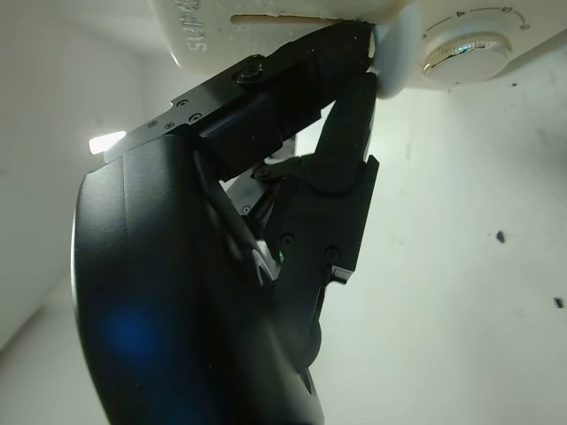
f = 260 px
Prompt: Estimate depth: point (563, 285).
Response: Around 10.2 cm.

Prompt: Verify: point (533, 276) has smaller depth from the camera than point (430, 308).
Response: Yes.

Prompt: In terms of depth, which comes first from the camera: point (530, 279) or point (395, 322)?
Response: Point (530, 279).

